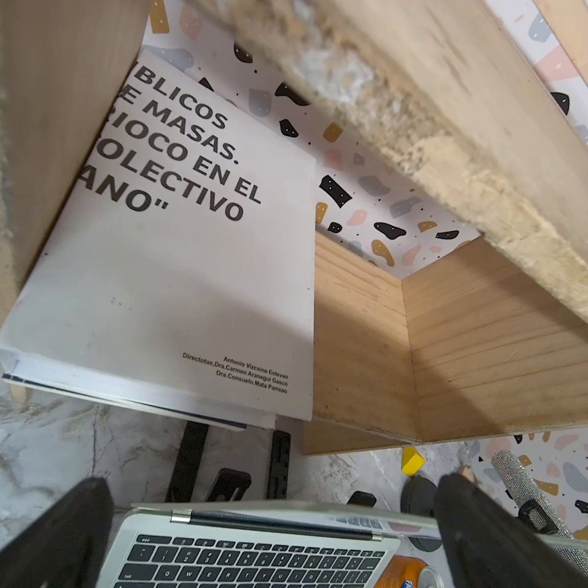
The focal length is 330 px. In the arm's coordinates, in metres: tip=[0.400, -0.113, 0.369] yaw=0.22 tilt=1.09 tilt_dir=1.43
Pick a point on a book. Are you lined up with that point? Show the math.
Book: at (168, 265)
Going straight down, the gripper lands at: (190, 497)
Offset right in the image ~ -0.027 m
Offset up in the image ~ 0.103 m
Image right, in the arm's axes = (cos(yaw), sin(yaw)) = (cos(0.22), sin(0.22)) = (0.976, 0.218)
Image up, in the arm's axes = (-sin(yaw), cos(yaw)) = (-0.218, 0.976)
Move = offset right * image right + offset up * image up = -0.027 * (0.976, 0.218) + 0.103 * (-0.218, 0.976) = (-0.049, 0.095) m
New position = tip + move = (0.400, -0.113) + (-0.049, 0.095) = (0.351, -0.018) m
Length of the move = sqrt((-0.049)**2 + 0.095**2) = 0.107 m
Lined up (within 0.02 m)? 0.107 >= 0.02, so no
